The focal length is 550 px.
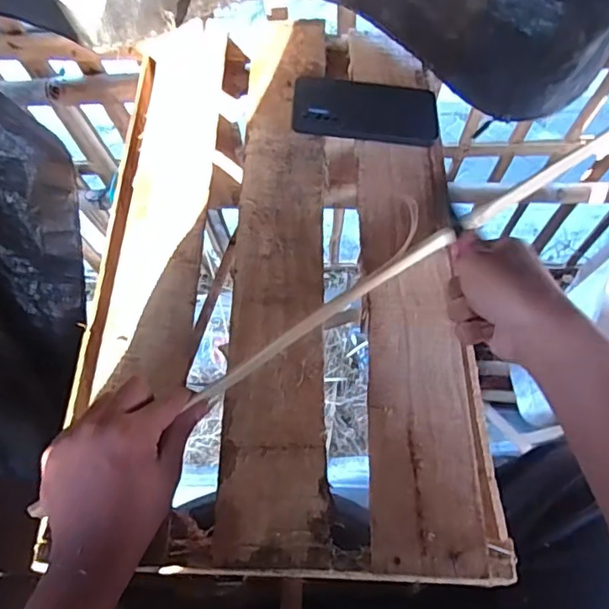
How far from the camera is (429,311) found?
505mm

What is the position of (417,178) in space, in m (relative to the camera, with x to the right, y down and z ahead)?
(0.118, -0.131, 0.576)

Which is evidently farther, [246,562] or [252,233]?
[252,233]

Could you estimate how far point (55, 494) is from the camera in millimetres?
372

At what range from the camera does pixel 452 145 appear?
1.00 meters

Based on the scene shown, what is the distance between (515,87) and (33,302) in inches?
26.72

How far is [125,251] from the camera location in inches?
20.73

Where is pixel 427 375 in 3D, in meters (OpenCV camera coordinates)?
(0.105, 0.061, 0.472)

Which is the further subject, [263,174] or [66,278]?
[66,278]

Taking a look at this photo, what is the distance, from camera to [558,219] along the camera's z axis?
121.1 centimetres

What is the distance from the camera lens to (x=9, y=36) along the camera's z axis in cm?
72.4

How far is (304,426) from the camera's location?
0.46m

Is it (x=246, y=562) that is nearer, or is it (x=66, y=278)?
(x=246, y=562)

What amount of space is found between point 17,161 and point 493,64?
1.791 ft

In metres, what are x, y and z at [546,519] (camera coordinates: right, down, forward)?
(0.223, 0.199, 0.511)

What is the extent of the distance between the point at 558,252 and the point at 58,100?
1.17m

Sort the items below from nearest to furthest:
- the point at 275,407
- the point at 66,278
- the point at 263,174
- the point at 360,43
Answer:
the point at 275,407
the point at 263,174
the point at 360,43
the point at 66,278

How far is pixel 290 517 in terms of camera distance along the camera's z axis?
414 millimetres

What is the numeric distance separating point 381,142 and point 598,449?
383 mm

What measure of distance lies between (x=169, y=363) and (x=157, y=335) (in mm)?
31

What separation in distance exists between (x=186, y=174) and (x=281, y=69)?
0.600 ft

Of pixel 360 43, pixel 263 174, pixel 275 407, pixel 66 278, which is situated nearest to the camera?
pixel 275 407

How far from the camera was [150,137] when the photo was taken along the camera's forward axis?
1.967ft
